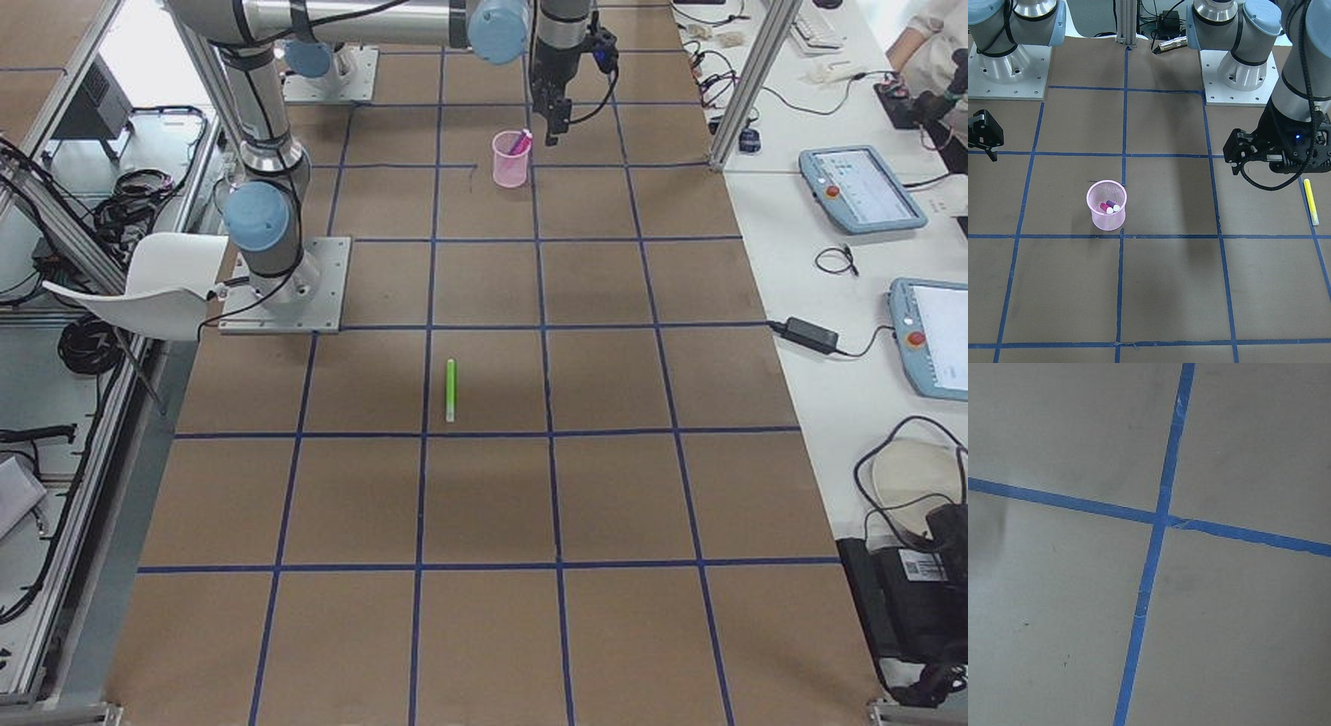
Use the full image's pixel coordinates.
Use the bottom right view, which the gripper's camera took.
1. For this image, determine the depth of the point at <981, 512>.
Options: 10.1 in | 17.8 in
17.8 in
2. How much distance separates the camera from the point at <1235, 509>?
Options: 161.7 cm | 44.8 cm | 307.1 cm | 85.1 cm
44.8 cm
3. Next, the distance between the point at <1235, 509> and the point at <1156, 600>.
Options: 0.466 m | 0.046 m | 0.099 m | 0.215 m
0.099 m
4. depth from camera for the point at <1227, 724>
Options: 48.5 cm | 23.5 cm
48.5 cm
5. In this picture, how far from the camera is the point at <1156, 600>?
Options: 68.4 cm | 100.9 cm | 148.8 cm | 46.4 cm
46.4 cm
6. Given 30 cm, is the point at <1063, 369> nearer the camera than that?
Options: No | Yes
No
